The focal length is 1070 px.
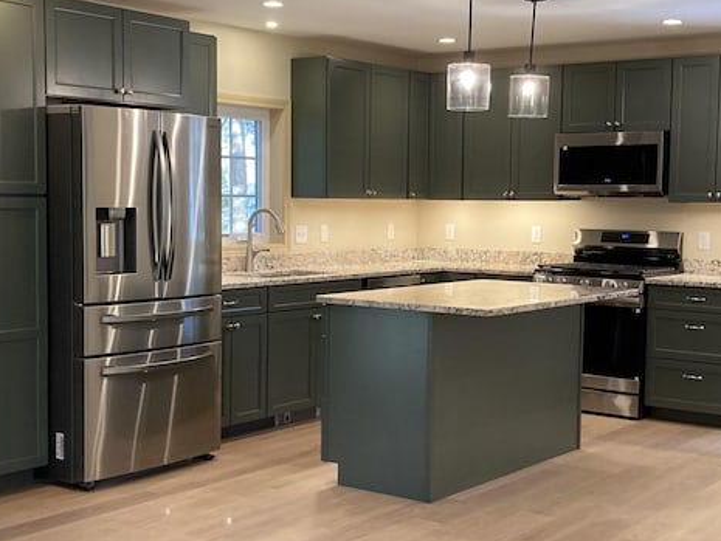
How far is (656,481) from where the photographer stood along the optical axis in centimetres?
524

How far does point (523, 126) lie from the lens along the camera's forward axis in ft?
24.9

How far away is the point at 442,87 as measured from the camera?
7919mm

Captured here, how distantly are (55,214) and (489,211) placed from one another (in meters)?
3.99

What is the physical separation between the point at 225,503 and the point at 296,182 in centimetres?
289

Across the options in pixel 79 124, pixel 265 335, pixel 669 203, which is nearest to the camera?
pixel 79 124

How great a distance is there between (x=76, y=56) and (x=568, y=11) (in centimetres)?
276

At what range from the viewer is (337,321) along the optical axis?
5.05 meters

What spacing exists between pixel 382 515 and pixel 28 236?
6.61 feet

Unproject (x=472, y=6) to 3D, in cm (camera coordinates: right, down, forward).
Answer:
(62, -146, 593)

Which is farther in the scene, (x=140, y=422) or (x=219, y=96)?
(x=219, y=96)

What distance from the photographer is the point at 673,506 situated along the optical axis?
4800 millimetres

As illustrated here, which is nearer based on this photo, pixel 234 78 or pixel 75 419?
pixel 75 419

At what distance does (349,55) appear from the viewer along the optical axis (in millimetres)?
7619

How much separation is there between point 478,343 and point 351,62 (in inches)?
113

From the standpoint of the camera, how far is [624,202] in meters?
7.40

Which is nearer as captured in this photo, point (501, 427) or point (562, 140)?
point (501, 427)

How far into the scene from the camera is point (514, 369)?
17.4 feet

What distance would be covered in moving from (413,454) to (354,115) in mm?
3123

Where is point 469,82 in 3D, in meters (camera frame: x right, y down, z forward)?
(0.50, -0.87, 4.96)

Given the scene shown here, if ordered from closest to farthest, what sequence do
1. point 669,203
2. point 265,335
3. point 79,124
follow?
point 79,124, point 265,335, point 669,203

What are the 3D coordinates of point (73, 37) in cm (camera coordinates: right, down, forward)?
(-134, -108, 500)

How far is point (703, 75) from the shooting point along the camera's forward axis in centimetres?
679
